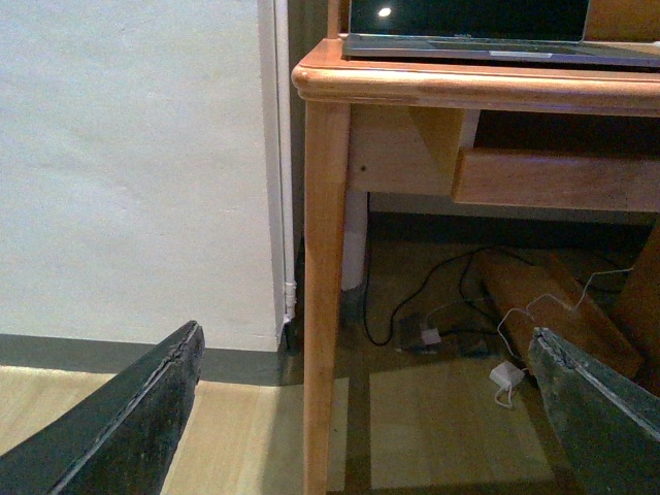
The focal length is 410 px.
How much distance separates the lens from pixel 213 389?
0.968 metres

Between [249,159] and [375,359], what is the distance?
0.625 m

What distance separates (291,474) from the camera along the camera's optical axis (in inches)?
31.46

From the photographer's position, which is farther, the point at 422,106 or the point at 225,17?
the point at 225,17

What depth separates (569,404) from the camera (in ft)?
0.284

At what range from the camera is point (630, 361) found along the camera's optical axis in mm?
967

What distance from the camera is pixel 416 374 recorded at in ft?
3.353

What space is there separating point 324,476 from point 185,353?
656 mm

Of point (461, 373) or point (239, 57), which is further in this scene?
point (461, 373)

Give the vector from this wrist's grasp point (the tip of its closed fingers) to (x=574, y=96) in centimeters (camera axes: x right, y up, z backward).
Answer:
(18.3, 14.4, -21.8)

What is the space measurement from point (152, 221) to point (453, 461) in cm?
75.4

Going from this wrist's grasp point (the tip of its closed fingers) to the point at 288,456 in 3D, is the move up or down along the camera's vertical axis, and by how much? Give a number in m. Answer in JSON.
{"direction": "down", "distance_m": 0.391}

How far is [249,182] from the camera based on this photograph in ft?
2.319

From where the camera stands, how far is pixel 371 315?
1.214 m

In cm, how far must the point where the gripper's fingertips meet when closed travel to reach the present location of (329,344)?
40.8

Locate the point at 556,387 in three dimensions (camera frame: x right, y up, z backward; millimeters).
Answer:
(50, -30, -91)

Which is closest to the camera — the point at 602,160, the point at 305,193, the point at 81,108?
the point at 602,160

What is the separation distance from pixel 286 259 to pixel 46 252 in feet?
1.537

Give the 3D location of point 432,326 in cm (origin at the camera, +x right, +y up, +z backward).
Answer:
(29.4, -20.8, -117.4)

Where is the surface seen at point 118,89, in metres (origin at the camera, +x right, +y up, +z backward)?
(-0.324, 0.252, -0.626)

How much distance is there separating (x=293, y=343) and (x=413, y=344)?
1.055 ft

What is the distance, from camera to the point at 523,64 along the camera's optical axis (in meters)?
0.354

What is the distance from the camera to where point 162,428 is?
0.081 metres

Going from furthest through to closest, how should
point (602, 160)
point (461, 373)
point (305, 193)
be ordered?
point (461, 373)
point (305, 193)
point (602, 160)

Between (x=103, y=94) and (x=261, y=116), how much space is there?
245 millimetres

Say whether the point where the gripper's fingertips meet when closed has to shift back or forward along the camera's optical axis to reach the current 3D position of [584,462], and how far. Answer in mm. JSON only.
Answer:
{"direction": "back", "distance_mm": 19}

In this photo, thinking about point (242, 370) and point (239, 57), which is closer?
point (239, 57)
